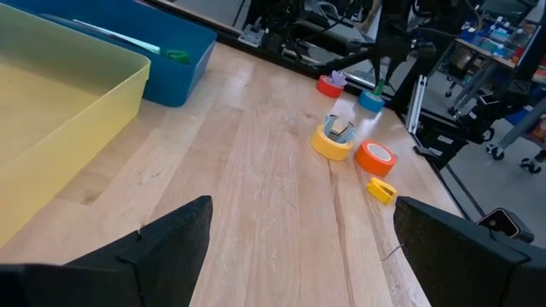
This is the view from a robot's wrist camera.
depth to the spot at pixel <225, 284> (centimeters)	21.5
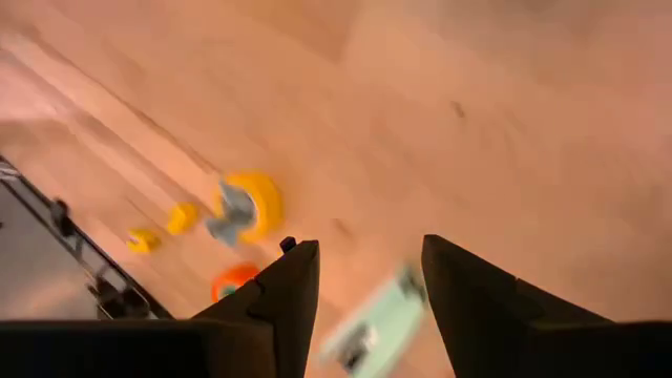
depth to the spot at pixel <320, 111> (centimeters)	27.0
